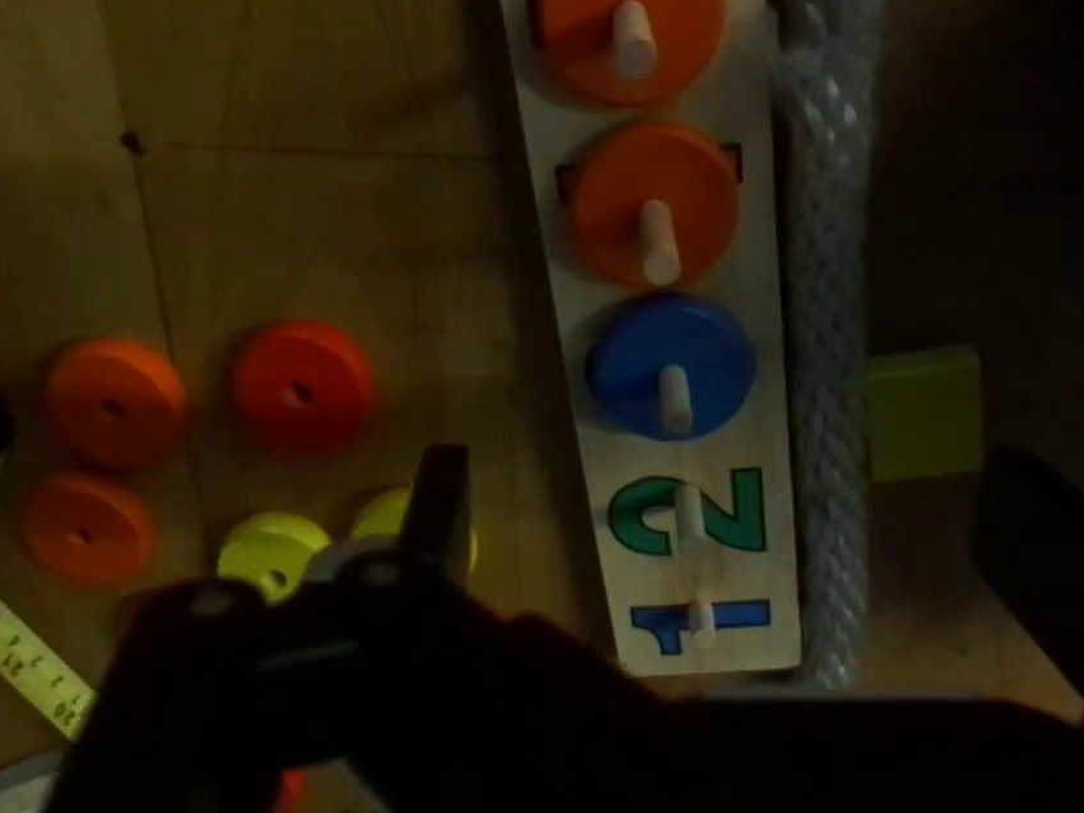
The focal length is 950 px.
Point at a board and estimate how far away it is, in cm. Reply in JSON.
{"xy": [649, 578], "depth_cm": 26.5}
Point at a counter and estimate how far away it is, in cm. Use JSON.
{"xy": [351, 244], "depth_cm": 23.7}
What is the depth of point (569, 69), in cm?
18.9
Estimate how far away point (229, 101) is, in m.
0.223
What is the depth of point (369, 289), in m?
0.243
